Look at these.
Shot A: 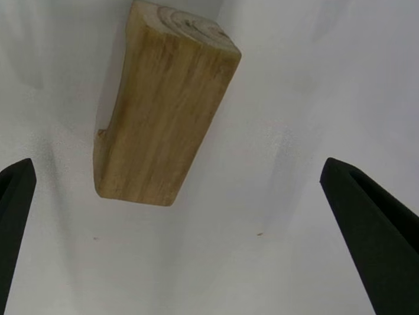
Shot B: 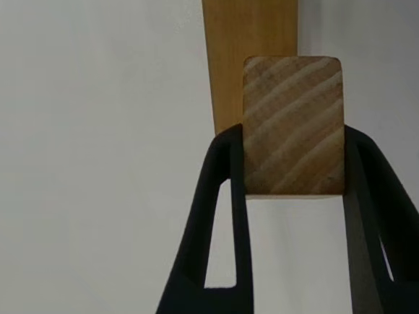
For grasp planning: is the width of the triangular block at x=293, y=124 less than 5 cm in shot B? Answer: Yes
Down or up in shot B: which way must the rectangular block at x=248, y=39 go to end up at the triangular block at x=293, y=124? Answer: Down
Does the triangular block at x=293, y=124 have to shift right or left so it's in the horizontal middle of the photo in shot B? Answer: Left
